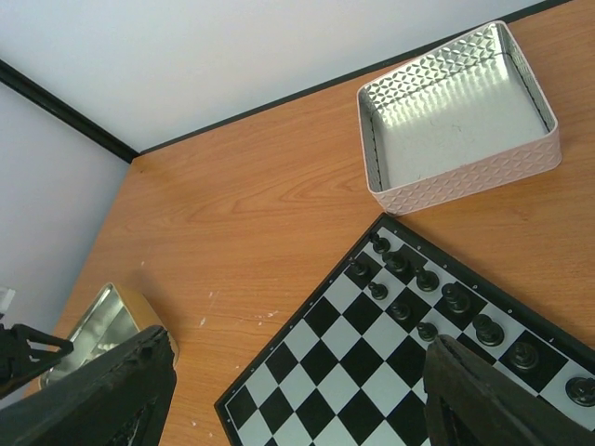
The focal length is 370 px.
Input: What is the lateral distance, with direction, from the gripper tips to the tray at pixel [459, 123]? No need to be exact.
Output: 7 in to the right
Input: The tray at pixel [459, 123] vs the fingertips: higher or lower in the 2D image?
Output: higher
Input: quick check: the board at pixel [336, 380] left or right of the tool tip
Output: right
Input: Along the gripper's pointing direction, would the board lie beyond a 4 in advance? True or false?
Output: true
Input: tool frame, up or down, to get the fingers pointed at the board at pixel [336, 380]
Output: down
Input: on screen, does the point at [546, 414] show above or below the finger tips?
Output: below
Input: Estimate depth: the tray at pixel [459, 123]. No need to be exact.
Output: approx. 16 in
